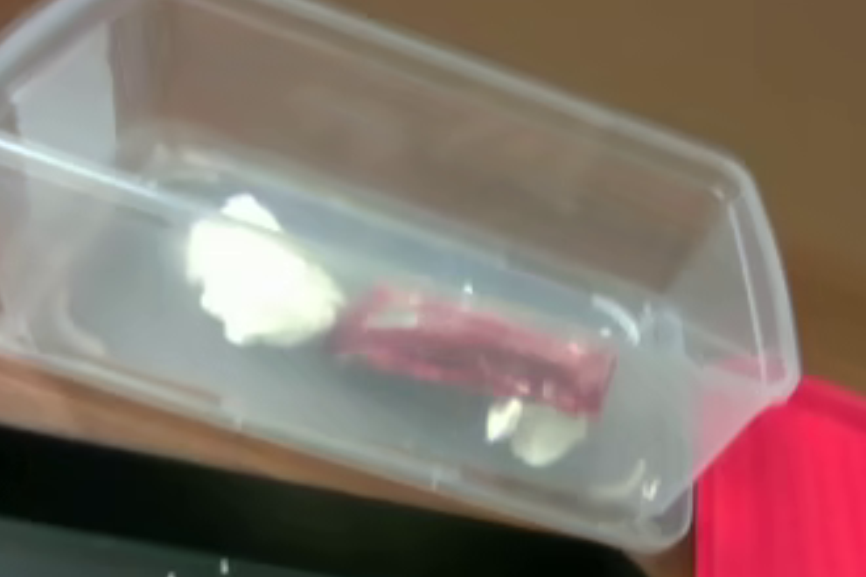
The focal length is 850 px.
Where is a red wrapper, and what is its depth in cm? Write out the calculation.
Pixel: (426, 339)
Endpoints: (342, 317), (607, 383)
Size in the image = √((607 − 342)² + (383 − 317)²) = 273 px
Physical size ≈ 10.1 cm
Distance from the camera = focal length × physical size / size in the image = 850 × 10.1 / 273 = 31.4 cm
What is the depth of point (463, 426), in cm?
35.5
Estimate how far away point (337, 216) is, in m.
0.465
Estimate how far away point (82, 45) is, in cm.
35.3
